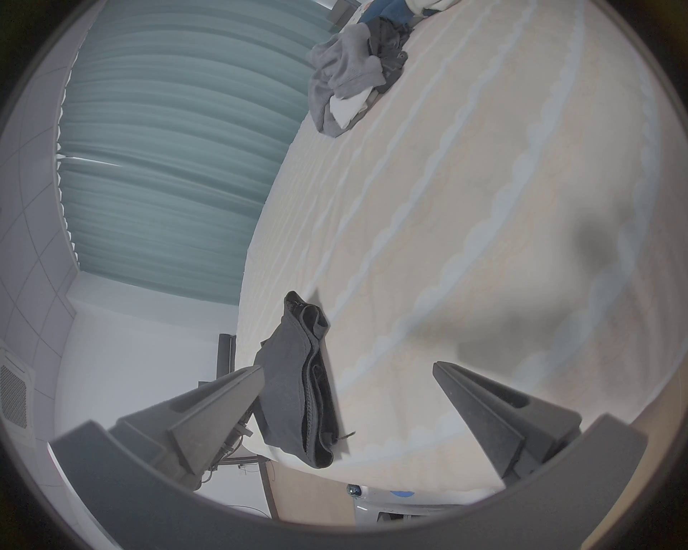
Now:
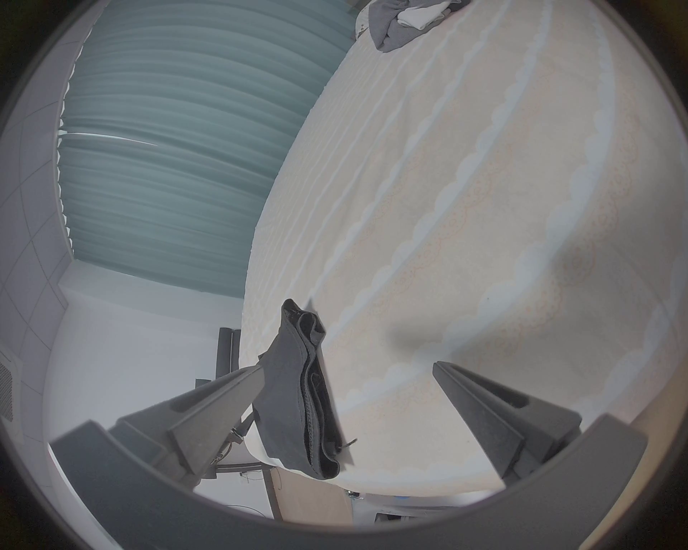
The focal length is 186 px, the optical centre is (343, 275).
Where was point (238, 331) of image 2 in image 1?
[235, 336]
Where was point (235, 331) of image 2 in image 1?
[233, 337]
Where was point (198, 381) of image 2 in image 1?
[200, 384]
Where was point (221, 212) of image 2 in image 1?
[215, 231]
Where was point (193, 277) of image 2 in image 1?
[192, 287]
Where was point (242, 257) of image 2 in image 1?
[236, 270]
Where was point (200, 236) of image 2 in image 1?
[197, 252]
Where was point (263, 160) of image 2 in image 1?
[250, 184]
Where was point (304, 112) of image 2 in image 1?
[287, 138]
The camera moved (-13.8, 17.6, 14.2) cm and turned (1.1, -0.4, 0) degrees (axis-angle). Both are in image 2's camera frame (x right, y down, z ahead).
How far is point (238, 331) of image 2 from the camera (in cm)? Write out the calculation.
In image 1: (235, 336)
Lens distortion: too large to triangulate
Estimated depth ≈ 205.2 cm
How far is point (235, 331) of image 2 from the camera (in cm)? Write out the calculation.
In image 1: (233, 337)
Lens distortion: too large to triangulate
Estimated depth ≈ 207.6 cm
